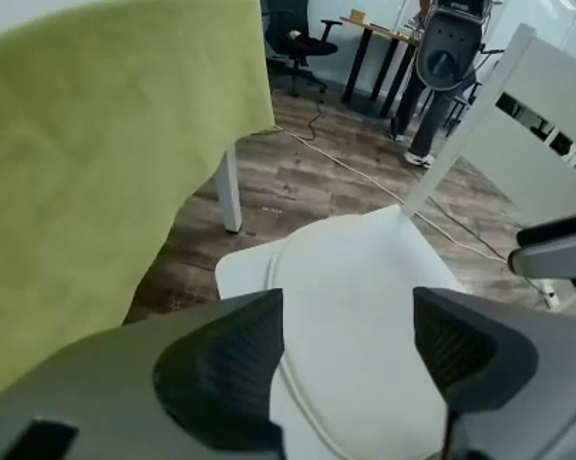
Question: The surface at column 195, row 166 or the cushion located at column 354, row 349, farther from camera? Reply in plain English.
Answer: Seen from the camera, of the surface at column 195, row 166 and the cushion located at column 354, row 349 the further one is the surface at column 195, row 166.

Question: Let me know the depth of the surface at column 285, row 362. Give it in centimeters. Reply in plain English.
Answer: The z-distance from the camera to the surface at column 285, row 362 is 26.5 centimeters.

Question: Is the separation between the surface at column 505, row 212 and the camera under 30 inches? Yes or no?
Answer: No

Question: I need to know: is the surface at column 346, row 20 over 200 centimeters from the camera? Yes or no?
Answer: No

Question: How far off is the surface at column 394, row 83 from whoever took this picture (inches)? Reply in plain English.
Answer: The surface at column 394, row 83 lies at roughly 56.0 inches from the camera.

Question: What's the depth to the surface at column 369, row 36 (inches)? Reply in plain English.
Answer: Relative to the camera, the surface at column 369, row 36 sits at a depth of 49.5 inches.

